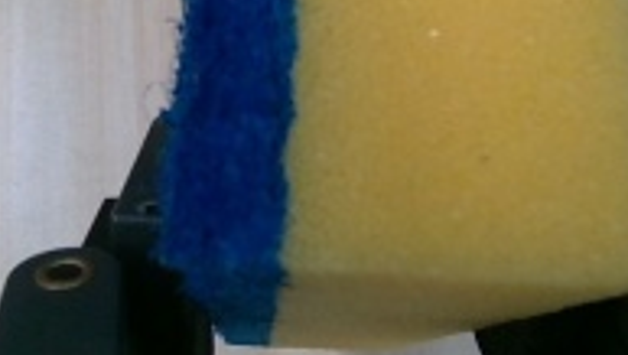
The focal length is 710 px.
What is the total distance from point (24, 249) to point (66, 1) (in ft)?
0.285

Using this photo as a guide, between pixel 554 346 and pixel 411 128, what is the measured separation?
0.040 m

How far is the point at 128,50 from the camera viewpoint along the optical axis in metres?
0.234

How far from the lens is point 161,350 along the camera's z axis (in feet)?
0.260

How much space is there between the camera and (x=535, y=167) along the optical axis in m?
0.052

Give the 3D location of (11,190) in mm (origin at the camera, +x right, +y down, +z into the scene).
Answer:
(-95, 4, 217)

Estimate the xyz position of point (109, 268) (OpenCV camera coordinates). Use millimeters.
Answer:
(-21, 9, 73)

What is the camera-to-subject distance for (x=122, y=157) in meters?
0.223

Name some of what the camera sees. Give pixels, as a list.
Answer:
- sponge (421, 24)

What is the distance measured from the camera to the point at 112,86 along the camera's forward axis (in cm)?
23.0

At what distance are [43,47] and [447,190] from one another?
0.697 feet

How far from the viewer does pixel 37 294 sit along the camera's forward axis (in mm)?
67

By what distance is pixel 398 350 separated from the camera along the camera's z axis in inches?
8.38

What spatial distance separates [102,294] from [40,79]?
18.0 centimetres

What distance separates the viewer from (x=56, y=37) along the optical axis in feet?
0.765
